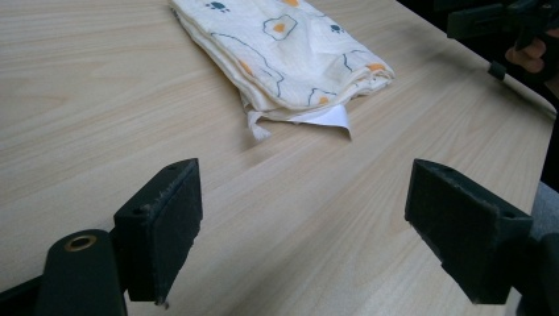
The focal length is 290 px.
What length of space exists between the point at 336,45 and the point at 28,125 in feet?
0.740

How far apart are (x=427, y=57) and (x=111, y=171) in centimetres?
34.3

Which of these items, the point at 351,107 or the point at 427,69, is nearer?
the point at 351,107

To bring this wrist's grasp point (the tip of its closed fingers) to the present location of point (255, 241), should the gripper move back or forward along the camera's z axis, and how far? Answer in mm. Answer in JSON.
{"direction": "forward", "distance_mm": 22}

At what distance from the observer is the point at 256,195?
0.494ft

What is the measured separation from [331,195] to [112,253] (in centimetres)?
12.4

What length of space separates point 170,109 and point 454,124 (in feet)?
0.781

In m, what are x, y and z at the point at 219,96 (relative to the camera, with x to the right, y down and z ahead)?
(-0.040, -0.041, 0.188)

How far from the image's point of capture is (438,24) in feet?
1.364

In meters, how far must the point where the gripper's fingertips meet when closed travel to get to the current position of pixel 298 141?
0.073

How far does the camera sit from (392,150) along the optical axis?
207mm

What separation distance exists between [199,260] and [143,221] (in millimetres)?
67

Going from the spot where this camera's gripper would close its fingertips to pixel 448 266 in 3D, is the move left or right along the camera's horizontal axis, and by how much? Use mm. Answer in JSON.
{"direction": "right", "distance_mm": 37}

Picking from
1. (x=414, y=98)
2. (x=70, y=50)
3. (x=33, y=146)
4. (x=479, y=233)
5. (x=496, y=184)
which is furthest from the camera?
(x=414, y=98)

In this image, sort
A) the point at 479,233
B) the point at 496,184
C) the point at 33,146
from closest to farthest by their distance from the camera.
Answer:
the point at 479,233 < the point at 33,146 < the point at 496,184

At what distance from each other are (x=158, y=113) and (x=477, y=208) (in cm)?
15.7

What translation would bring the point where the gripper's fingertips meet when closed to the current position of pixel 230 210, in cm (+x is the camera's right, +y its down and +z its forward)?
(-3.4, 1.8, 2.8)

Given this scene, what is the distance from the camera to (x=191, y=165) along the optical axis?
9.3 centimetres

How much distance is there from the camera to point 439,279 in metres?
0.152

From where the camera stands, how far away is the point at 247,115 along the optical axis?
18.5 centimetres

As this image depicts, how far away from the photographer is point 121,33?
198 mm

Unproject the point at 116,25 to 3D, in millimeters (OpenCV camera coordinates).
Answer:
(-116, -94, 201)

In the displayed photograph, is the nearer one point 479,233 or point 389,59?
point 479,233

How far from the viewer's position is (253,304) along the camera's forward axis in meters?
0.119

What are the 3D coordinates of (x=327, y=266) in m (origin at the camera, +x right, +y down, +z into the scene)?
(0.023, 0.052, 0.138)

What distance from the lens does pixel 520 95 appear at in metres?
0.342
